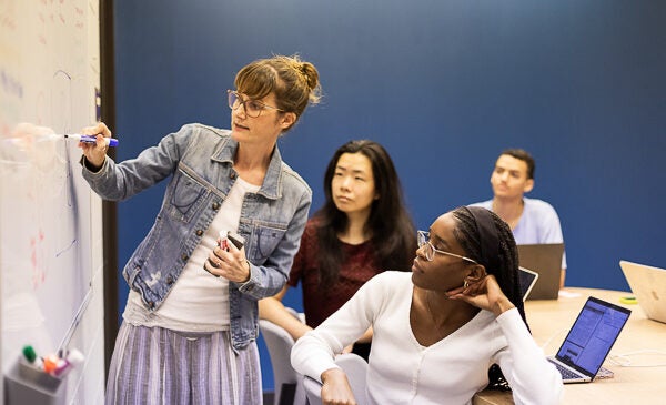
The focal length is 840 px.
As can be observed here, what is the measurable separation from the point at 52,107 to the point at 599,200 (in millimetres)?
4379

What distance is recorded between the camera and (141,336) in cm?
240

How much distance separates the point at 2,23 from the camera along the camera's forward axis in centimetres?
143

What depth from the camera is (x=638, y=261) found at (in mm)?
5695

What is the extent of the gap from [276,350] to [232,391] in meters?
0.78

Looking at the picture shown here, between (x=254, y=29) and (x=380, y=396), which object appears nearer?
(x=380, y=396)

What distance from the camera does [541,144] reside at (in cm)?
550

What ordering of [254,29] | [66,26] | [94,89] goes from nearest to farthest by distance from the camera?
[66,26]
[94,89]
[254,29]

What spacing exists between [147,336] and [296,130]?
2.84m

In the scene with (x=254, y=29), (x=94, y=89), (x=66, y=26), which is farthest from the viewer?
(x=254, y=29)

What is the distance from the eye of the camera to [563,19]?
17.9ft

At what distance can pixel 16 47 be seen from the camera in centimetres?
154

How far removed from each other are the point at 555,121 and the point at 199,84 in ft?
7.63

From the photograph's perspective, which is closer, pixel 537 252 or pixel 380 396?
pixel 380 396

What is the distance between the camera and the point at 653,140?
18.5 ft

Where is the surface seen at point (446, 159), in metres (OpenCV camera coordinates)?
(0.73, -0.28, 5.36)

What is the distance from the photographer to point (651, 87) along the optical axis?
560 centimetres

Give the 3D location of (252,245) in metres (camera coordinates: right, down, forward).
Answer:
(-0.24, 0.13, 2.49)

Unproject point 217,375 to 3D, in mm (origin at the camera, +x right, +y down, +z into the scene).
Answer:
(-340, 508, 2459)

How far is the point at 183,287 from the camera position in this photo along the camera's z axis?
2402 millimetres

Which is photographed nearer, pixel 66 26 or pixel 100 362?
pixel 66 26

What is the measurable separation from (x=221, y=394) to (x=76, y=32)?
116 cm

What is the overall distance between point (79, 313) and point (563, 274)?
2.80 metres
